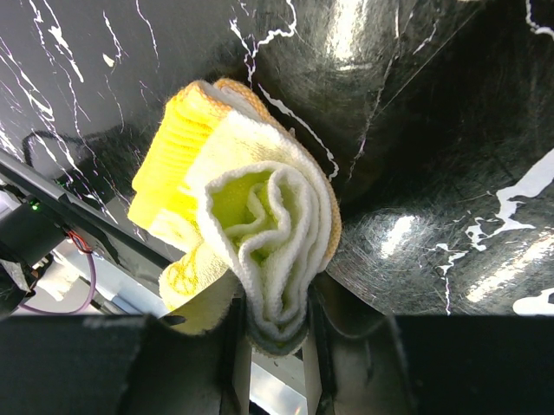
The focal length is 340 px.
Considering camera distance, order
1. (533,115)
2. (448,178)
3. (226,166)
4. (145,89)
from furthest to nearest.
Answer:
(145,89) → (226,166) → (448,178) → (533,115)

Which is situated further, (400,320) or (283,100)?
(283,100)

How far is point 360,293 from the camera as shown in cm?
16.4

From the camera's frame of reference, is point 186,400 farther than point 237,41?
No

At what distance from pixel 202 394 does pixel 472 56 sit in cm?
8.5

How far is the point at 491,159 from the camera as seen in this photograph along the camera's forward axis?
0.272 feet

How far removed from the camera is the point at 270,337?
102mm

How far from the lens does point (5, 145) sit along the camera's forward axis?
0.35 m

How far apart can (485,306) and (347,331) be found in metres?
0.09

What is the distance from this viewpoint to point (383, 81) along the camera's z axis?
0.09 meters

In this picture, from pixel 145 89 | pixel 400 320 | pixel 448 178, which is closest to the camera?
pixel 400 320

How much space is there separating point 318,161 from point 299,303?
48mm

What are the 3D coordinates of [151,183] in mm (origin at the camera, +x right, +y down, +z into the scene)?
(-56, -11, 152)

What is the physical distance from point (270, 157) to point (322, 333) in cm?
5.6

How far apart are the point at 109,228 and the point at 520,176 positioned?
35.9 centimetres

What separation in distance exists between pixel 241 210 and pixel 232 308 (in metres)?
0.04

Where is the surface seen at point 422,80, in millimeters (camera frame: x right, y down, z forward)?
(34, -30, 79)

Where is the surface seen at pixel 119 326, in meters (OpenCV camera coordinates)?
(-0.016, 0.012, 0.034)

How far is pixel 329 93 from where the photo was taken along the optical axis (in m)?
0.10

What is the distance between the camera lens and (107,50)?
5.49 inches

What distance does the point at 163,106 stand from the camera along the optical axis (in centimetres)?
14.5

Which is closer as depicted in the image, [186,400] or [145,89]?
[186,400]

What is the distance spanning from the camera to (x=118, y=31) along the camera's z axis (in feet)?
0.42
